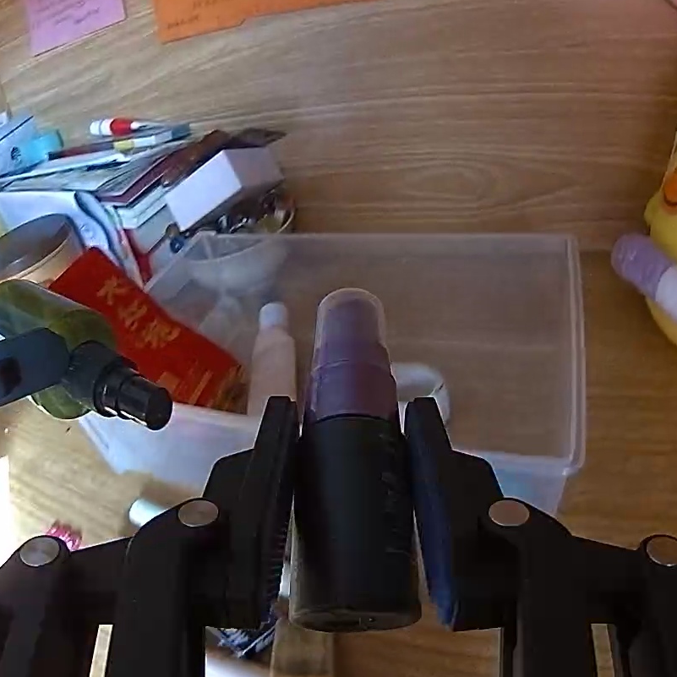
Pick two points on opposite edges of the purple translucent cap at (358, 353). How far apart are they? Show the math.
Real size ≈ 1.8 cm
Edge pixels: (313, 355), (387, 353)
Size in pixels = √((387 - 313)² + (355 - 353)²) = 74 px
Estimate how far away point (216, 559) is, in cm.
7.0
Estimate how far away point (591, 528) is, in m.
0.204
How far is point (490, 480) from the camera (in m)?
0.086
